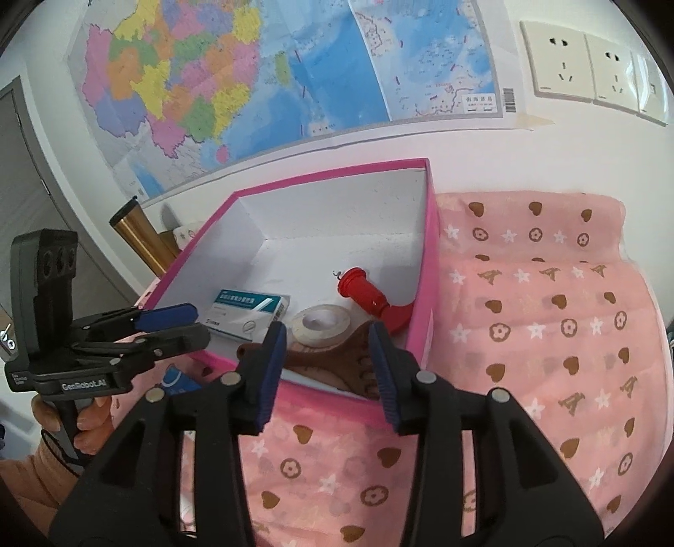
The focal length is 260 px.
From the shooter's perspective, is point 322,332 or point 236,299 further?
point 236,299

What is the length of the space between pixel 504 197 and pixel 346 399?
0.279 metres

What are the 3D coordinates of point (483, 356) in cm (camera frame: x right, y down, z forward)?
(13.8, 8.2, 18.9)

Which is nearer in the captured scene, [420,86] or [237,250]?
[420,86]

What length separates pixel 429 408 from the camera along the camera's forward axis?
0.208ft

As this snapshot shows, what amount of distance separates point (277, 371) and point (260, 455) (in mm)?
175

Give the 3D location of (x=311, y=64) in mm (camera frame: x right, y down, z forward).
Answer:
(-19, -232, 234)

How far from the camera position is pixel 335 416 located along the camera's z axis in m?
0.201

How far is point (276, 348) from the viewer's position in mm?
99

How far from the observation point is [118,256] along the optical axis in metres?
1.123

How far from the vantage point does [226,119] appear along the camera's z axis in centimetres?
32.8

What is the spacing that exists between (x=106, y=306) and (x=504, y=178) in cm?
171.5

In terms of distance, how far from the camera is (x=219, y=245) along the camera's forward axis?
360 millimetres

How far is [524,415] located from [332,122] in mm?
326

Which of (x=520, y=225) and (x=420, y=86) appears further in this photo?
(x=520, y=225)

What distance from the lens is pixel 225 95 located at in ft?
0.968

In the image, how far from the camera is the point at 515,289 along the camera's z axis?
0.221 metres

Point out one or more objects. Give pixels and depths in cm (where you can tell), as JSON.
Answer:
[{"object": "brown wooden comb-headed scratcher", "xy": [332, 364], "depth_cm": 20.7}, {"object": "gold cylinder", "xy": [143, 240], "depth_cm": 45.8}, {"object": "pink-rimmed white box", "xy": [329, 174], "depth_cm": 30.4}, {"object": "pink patterned cloth", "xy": [547, 336]}]
